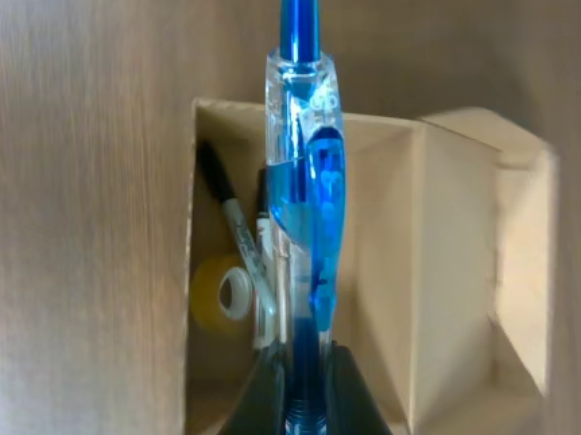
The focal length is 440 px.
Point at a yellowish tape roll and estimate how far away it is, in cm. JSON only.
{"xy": [221, 287], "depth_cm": 30.9}
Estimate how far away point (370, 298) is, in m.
0.33
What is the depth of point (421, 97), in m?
0.38
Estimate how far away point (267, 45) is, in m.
0.35
